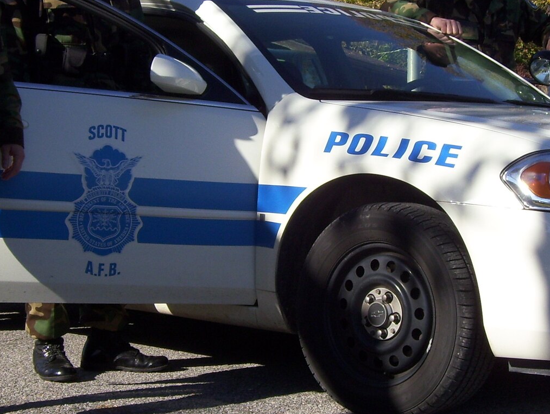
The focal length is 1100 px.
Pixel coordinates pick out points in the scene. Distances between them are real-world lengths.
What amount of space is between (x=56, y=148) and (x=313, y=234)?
977mm

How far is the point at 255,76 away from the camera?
167 inches

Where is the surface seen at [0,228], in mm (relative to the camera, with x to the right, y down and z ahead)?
(-966, 76, 3910)

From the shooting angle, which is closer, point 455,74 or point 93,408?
point 93,408

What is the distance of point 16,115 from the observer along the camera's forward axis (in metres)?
3.75

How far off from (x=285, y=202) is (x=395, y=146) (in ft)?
1.61

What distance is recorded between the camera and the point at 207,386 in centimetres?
431

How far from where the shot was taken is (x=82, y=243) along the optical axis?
3.95 m

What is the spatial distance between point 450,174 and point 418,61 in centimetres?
125

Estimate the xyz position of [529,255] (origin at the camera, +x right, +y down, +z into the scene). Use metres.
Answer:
(0.79, 0.15, 3.38)

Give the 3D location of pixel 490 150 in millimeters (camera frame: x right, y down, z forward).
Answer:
(699, -185, 3538)

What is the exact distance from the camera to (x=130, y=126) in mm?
4035

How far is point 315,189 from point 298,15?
3.50 ft

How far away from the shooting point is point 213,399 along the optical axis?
13.5 ft

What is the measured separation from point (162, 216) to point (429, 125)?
1.03m

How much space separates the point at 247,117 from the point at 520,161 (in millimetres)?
1127

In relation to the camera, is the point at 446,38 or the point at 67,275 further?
the point at 446,38

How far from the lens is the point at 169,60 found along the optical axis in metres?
3.98

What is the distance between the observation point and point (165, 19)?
4.86 metres

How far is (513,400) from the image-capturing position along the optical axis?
408cm

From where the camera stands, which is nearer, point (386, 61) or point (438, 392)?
point (438, 392)
